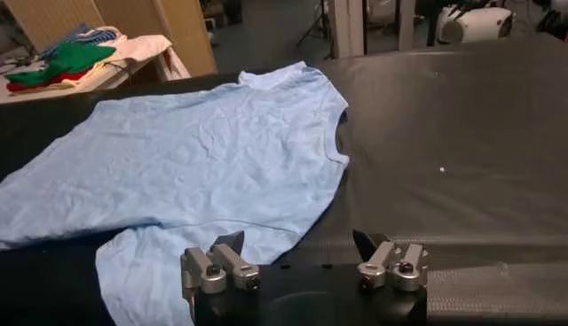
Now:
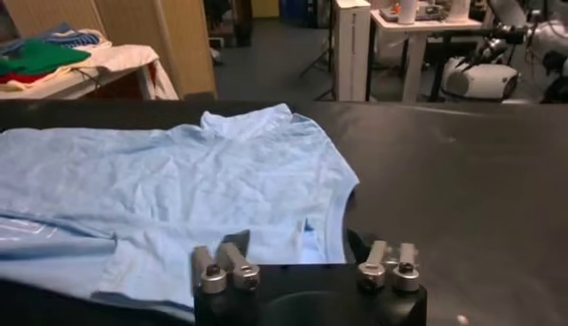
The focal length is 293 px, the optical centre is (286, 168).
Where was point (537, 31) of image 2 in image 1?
out of view
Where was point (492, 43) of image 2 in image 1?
out of view
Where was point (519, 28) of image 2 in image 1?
out of view
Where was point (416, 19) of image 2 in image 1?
out of view
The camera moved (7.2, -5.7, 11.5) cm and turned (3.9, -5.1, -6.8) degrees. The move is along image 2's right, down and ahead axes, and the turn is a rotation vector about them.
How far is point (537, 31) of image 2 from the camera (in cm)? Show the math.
In image 1: out of view, so can't triangulate
Depth: about 116.3 cm
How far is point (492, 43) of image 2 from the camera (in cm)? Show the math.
In image 1: out of view, so can't triangulate
Depth: about 164.9 cm
